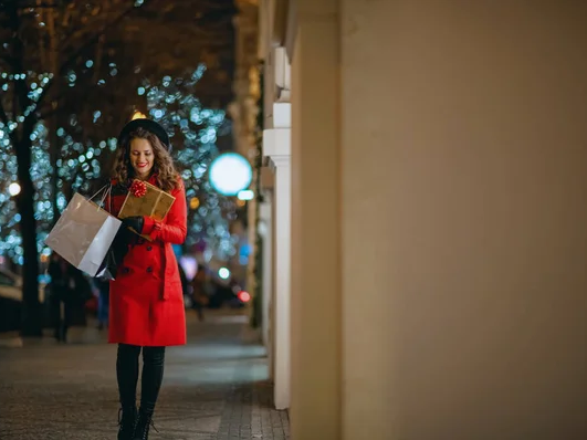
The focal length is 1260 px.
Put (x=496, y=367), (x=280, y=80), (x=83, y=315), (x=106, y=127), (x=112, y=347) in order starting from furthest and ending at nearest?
(x=83, y=315) > (x=106, y=127) > (x=112, y=347) > (x=280, y=80) > (x=496, y=367)

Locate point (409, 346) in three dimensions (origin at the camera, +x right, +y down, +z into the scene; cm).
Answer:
(58, 63, 626)

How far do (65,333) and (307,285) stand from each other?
60.0ft

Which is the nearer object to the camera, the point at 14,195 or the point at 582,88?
the point at 582,88

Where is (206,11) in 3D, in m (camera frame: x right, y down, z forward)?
(-1.81, -4.33, 26.16)

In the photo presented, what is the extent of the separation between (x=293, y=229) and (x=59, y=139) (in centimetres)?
2114

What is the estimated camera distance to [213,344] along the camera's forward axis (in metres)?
22.9

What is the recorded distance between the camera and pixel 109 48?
25.1m

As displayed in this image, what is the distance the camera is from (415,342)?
627cm

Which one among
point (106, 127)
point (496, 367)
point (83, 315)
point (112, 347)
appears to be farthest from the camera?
point (83, 315)

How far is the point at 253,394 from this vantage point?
507 inches

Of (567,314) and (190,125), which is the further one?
(190,125)

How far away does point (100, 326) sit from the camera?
93.9 ft

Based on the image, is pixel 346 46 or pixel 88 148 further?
pixel 88 148

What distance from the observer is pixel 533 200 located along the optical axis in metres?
6.32

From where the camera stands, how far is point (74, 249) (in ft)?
26.1

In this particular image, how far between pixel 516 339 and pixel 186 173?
1029 inches

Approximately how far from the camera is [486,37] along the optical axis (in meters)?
6.37

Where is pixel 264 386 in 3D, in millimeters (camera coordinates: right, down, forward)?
(-316, 1832, 13876)

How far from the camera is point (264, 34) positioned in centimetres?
2067

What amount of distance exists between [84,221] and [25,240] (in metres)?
18.5

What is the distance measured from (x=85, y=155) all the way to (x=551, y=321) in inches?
824

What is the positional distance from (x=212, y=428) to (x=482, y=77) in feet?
14.5
